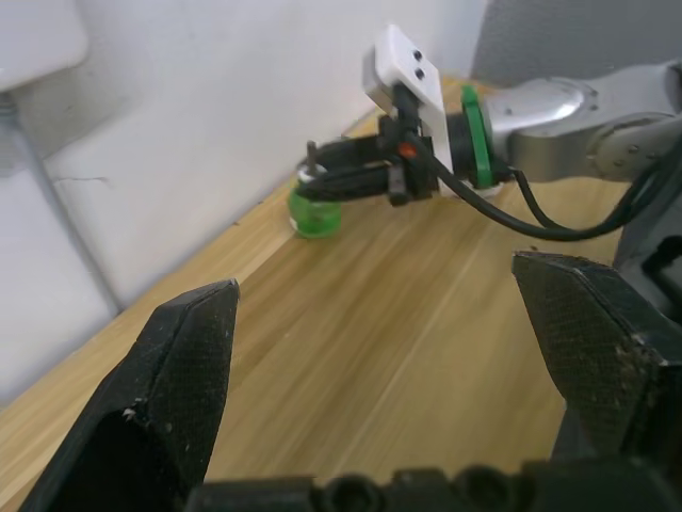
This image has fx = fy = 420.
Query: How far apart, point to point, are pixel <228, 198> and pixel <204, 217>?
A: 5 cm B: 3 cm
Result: B
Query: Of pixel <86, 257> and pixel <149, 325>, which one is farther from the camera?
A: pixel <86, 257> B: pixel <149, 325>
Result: A
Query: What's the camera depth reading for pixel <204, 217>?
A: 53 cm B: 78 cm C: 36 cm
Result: C
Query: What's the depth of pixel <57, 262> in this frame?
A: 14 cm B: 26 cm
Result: B
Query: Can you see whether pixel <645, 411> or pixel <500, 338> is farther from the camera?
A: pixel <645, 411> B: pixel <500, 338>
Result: B
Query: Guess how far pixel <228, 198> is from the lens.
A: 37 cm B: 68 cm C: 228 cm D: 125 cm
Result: A
